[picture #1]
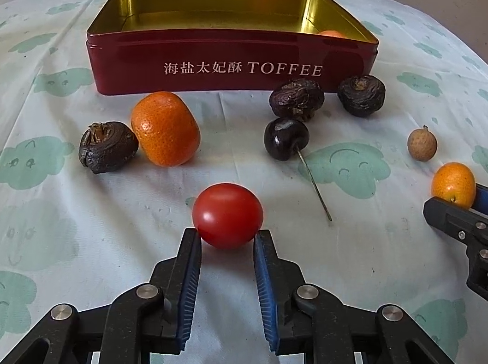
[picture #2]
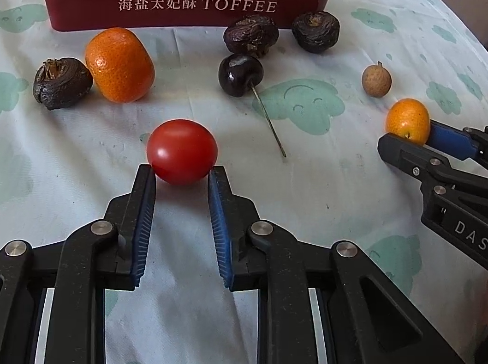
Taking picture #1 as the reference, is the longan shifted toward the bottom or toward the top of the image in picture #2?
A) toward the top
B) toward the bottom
A

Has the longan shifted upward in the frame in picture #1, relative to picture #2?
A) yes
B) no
B

